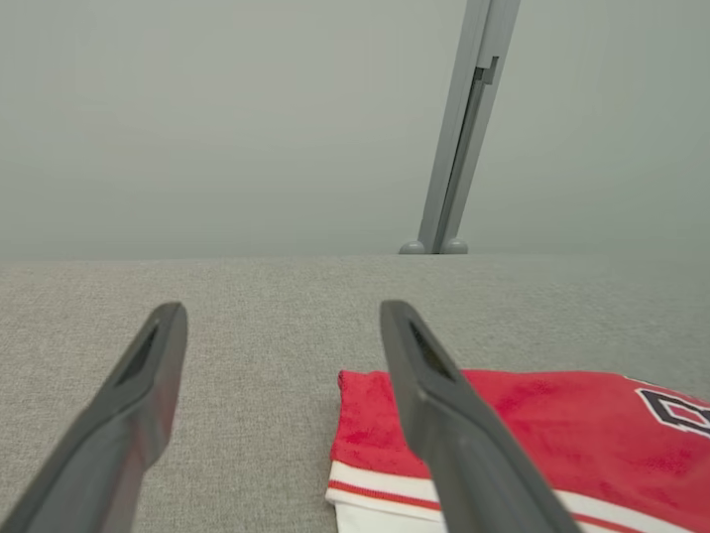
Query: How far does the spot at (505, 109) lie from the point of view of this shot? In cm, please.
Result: roughly 69.6 centimetres
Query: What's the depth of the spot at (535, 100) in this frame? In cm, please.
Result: roughly 69.8 centimetres
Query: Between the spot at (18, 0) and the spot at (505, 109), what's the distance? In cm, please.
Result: roughly 61.3 centimetres
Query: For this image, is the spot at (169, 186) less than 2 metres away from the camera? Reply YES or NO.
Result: YES
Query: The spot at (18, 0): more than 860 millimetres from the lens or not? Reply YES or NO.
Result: NO
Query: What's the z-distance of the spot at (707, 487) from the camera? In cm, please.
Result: roughly 19.3 centimetres
